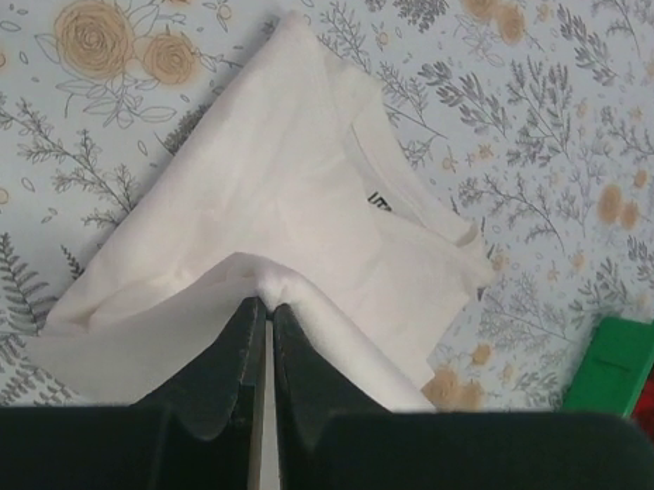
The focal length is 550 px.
The camera's distance to the shirt seen at (x=297, y=216) comes out to 35.9 cm.
The shirt seen at (x=297, y=216) and the point at (x=169, y=162) sit about 9.2 cm from each other.
From the lens, the point at (x=394, y=228) is about 40.8 cm away.
Ranking the point at (x=169, y=162) and the point at (x=4, y=217) by depth, the farther comes out as the point at (x=169, y=162).
